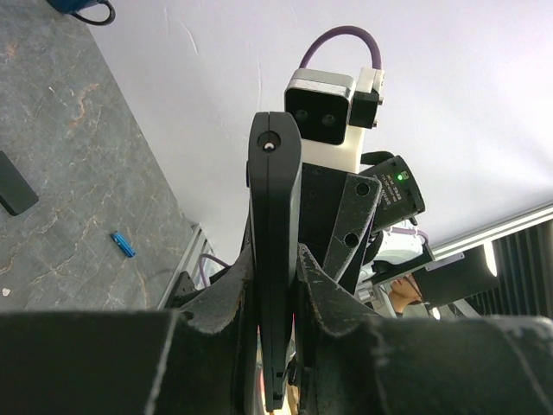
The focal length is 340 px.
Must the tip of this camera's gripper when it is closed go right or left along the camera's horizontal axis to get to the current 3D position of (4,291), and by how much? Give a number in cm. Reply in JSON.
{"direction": "left", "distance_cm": 22.4}

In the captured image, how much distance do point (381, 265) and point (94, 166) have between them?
0.459 meters

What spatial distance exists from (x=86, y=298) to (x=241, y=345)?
35.6 centimetres

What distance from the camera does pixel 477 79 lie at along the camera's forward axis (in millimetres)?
727

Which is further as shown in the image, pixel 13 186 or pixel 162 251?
pixel 162 251

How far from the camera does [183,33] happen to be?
2.188 feet

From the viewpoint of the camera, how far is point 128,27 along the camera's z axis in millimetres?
653

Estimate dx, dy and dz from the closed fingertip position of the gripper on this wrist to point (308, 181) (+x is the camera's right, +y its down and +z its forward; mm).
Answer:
(20, -37, 74)

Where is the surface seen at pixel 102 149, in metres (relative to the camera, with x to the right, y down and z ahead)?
(-0.272, -0.090, 0.509)

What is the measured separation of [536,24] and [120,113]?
2.786 feet

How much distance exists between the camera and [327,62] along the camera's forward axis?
70.4 cm

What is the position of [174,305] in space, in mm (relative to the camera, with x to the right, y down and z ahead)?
(-164, 150, 519)

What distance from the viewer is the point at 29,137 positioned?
1.206ft

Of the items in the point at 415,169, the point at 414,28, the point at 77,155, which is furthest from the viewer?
the point at 415,169

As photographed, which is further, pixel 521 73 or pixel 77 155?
pixel 521 73

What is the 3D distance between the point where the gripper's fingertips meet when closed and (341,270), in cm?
5.4

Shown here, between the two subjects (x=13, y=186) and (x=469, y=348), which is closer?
(x=469, y=348)

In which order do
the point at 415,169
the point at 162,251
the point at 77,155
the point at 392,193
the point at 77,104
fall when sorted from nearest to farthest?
the point at 392,193 → the point at 77,155 → the point at 77,104 → the point at 162,251 → the point at 415,169

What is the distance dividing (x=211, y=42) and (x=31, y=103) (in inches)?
15.20

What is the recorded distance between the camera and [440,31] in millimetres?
692

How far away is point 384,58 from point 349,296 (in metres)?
0.730

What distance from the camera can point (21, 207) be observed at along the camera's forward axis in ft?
1.035

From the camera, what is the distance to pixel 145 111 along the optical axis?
0.702 m

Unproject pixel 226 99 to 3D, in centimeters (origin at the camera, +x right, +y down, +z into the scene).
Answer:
(-11.6, -22.9, 71.5)

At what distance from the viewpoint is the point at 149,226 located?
1.843 feet

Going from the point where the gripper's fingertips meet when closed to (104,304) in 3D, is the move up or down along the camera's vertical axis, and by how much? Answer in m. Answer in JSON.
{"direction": "down", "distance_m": 0.091}

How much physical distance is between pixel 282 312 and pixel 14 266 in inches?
11.67
